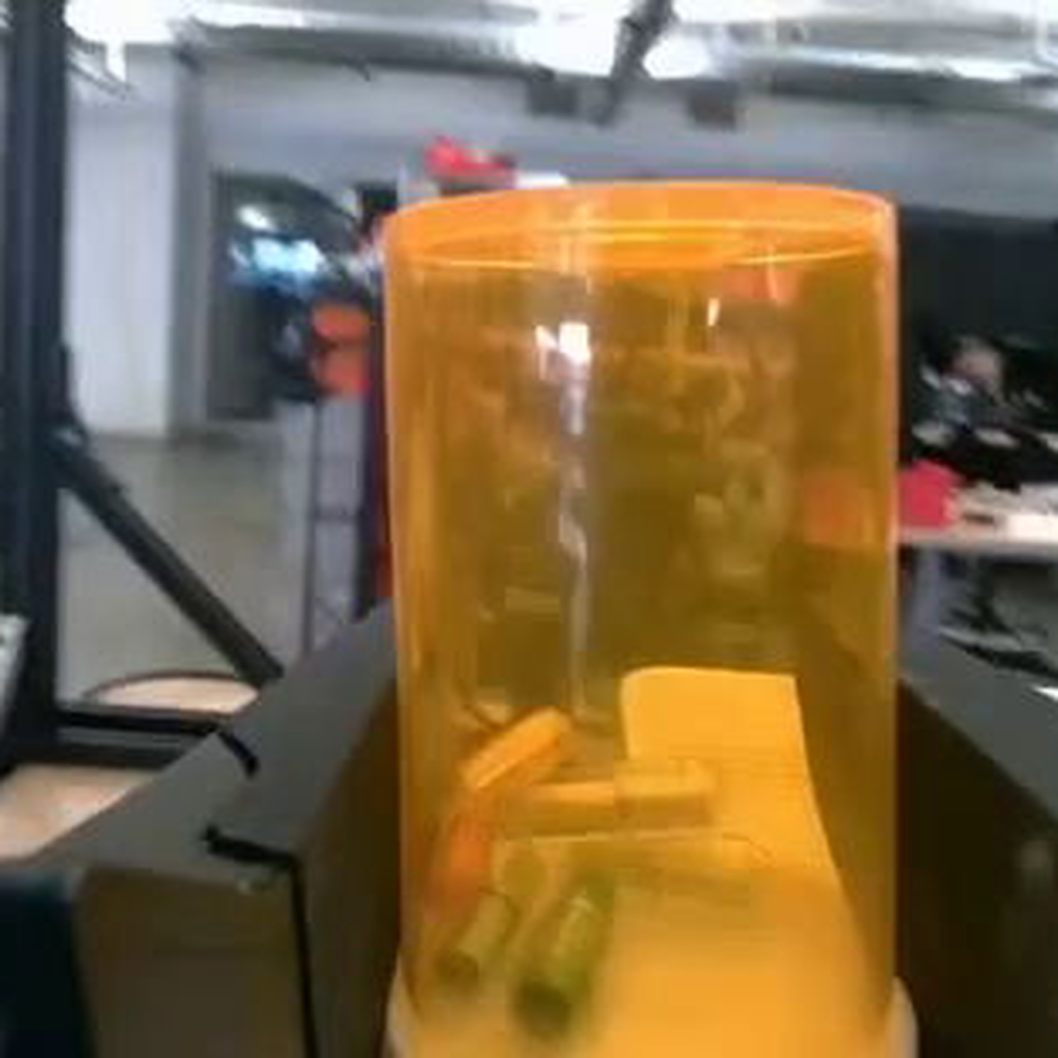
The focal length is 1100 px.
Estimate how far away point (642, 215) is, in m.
0.076
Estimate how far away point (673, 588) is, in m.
0.076
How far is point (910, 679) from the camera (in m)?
0.082
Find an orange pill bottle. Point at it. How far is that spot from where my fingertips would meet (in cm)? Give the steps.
Where the fingertips would meet: pixel (617, 637), depth ≈ 10.9 cm
Orange pill bottle: pixel (642, 584), depth ≈ 7.6 cm
Ahead = object depth - fingertip depth = 7.6 - 10.9 = -3.3 cm
Right of the fingertips ≈ -0.1 cm
Down from the fingertips ≈ -0.9 cm
Straight-line distance = √(ahead² + right² + down²) = √((-3.3)² + (-0.1)² + (-0.9)²) = 3.4 cm
